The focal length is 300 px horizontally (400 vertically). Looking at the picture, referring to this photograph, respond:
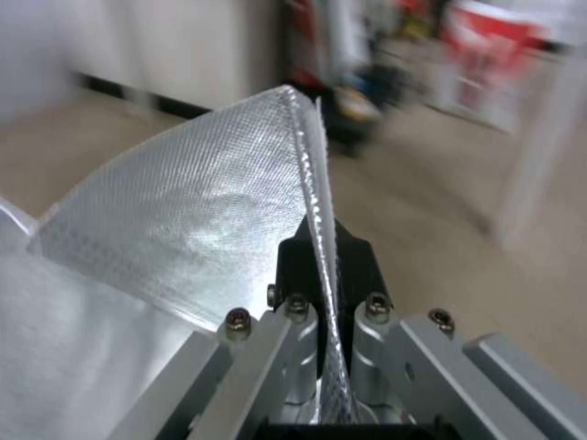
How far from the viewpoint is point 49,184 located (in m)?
0.57

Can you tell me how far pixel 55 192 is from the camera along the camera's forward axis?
561mm

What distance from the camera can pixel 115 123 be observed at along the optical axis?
707mm

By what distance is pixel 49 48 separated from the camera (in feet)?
2.78

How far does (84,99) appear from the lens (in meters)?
0.75

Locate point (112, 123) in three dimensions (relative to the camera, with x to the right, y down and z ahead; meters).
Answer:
(-0.448, -0.183, 0.709)

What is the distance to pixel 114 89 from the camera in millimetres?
800

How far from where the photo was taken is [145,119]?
73.4cm

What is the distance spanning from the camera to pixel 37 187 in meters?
0.56

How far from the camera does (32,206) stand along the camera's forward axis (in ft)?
1.74

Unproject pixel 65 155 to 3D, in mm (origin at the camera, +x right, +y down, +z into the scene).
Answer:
(-495, -110, 622)

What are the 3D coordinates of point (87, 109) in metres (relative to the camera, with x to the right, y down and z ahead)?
(-0.524, -0.214, 0.727)

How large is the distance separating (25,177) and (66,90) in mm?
282
